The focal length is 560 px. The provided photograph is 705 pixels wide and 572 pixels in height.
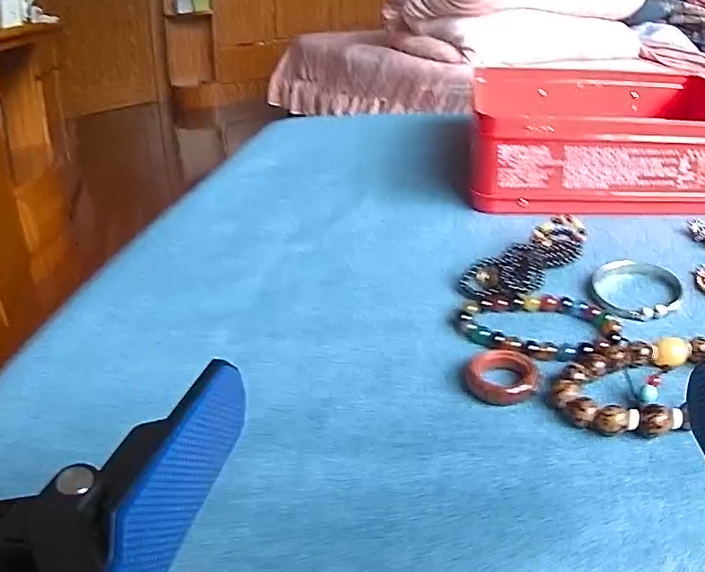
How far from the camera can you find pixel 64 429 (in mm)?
207

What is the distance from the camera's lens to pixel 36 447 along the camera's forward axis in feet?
0.645

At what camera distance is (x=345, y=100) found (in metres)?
1.757

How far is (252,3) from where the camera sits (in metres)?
3.151

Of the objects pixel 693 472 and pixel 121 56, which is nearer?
pixel 693 472

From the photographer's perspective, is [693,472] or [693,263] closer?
[693,472]

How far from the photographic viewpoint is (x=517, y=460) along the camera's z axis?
0.591 feet

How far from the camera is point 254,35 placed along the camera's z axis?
10.680 feet

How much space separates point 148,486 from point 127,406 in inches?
6.25

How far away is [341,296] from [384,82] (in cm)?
135.2

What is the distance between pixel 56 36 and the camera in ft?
6.477

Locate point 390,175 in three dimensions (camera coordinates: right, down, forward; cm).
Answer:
(3.0, -8.9, 44.4)

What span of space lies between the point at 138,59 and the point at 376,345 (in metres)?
3.946

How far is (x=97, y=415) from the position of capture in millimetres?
214

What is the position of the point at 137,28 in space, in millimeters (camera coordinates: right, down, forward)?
(-1604, -1715, 3398)

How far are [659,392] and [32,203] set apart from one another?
1.601m

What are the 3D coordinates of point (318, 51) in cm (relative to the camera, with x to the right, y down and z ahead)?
(-16.0, -90.8, 204.0)

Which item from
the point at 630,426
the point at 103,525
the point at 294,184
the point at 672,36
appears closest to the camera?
the point at 103,525

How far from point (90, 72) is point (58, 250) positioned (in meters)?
2.532

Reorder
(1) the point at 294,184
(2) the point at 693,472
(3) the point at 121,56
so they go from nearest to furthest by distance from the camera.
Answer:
(2) the point at 693,472, (1) the point at 294,184, (3) the point at 121,56

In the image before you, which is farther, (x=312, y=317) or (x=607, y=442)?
(x=312, y=317)

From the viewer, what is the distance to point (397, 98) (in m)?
1.434

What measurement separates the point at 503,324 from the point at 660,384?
7.9cm
